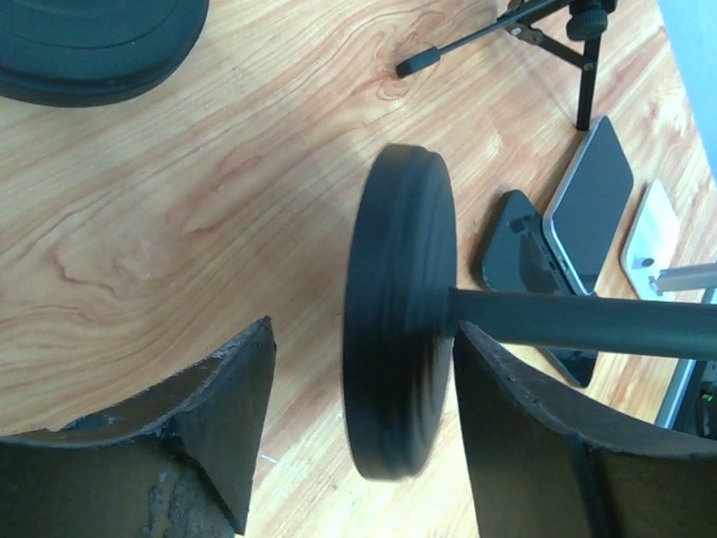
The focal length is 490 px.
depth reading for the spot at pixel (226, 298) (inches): 7.7
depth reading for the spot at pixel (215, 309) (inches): 7.6
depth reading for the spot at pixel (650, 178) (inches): 17.7
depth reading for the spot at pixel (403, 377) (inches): 4.9
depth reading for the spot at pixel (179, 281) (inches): 7.3
